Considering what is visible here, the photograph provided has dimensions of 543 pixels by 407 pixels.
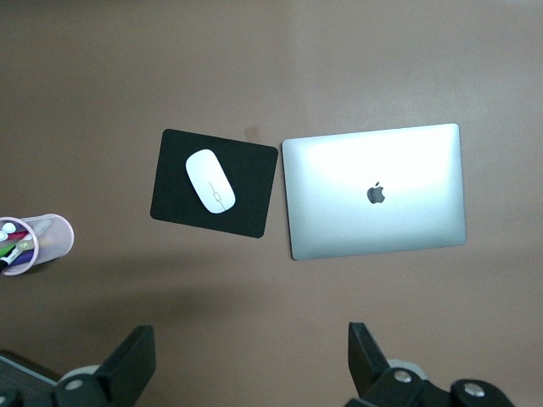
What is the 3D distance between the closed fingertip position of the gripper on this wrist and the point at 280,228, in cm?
41.8

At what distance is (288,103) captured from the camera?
1.862 feet

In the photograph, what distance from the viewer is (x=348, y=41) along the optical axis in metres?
0.558

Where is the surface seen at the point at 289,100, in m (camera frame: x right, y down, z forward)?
(0.027, -0.184, 0.567)

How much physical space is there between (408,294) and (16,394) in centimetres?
58.6

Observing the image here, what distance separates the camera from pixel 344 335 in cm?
58.9

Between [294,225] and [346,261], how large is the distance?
112 millimetres

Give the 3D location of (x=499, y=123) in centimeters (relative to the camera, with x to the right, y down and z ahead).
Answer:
(38.6, -14.4, 55.9)

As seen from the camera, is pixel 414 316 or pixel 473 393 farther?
pixel 414 316

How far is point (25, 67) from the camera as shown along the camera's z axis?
576 mm

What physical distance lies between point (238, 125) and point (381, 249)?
330 millimetres

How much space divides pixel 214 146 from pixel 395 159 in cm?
31.5

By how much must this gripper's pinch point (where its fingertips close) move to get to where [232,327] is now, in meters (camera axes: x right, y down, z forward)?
(-0.066, 0.156, 0.430)

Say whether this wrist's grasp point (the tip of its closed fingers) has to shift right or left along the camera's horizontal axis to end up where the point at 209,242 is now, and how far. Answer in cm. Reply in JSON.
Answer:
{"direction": "left", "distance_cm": 10.4}

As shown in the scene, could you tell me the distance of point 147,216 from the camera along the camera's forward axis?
0.586 meters

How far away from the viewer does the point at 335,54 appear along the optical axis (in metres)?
0.560

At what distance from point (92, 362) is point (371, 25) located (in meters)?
0.784

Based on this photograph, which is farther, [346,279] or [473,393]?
[346,279]

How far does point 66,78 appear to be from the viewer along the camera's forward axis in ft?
1.888

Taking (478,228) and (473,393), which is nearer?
(473,393)

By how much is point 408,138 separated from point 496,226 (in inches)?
8.68

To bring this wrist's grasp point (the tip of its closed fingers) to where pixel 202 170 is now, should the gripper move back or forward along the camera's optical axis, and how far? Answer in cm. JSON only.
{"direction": "forward", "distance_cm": 39.2}

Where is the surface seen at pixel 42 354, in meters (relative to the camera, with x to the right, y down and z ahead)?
(-0.431, 0.274, 0.607)

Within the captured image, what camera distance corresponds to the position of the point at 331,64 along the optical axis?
561 mm

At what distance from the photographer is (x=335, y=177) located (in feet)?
1.859
